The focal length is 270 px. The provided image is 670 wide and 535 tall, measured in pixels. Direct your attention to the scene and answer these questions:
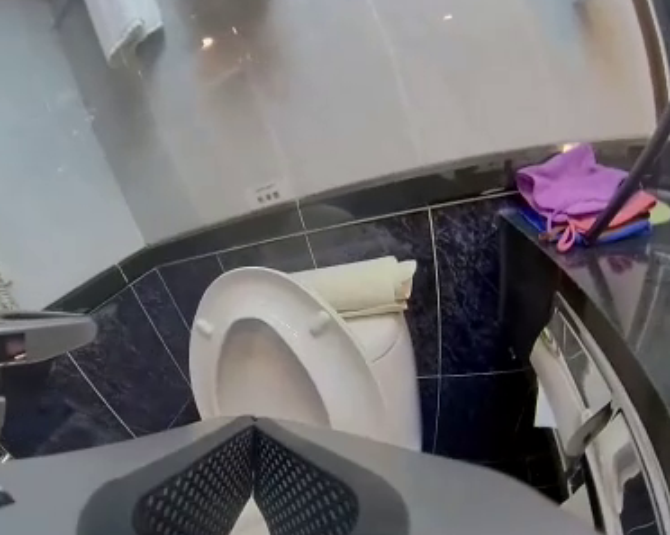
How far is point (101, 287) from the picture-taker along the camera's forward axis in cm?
47.4

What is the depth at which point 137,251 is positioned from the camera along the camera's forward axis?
1.953 ft

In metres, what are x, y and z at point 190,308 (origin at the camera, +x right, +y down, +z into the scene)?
(-0.414, 0.121, 0.701)

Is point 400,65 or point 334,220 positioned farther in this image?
point 334,220

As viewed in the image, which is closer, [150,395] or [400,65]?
[400,65]

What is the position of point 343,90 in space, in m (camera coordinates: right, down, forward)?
(0.027, -0.287, 0.415)

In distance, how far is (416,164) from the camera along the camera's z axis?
45.5 centimetres

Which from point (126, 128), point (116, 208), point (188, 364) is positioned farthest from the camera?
point (188, 364)

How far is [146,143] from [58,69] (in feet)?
1.18

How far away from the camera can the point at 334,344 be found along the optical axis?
373 millimetres

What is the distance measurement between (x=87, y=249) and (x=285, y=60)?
579 millimetres

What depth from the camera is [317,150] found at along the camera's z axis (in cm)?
46.6

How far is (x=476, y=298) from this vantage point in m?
0.54

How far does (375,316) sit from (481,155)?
0.32 m

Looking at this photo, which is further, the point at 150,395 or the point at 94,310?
the point at 150,395

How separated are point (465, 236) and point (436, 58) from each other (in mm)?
294

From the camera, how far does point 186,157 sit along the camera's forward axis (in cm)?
49.6

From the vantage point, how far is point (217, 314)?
16.11 inches

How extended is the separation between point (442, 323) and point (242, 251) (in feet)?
1.51

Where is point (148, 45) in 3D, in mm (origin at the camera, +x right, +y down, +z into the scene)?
(-344, -475, 384)

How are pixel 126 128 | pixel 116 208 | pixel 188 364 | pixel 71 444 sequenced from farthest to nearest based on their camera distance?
1. pixel 188 364
2. pixel 116 208
3. pixel 126 128
4. pixel 71 444

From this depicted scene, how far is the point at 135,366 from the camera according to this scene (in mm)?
535

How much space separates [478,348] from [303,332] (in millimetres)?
439
